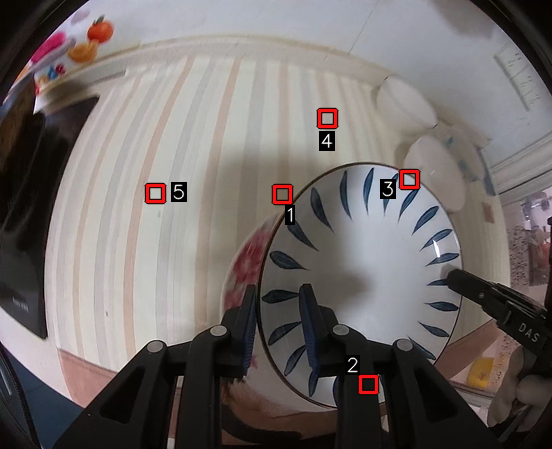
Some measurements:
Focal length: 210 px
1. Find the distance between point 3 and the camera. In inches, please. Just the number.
5.5
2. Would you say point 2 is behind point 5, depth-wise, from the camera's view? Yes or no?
no
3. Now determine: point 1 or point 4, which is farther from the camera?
point 4
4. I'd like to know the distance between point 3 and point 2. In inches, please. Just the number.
5.9
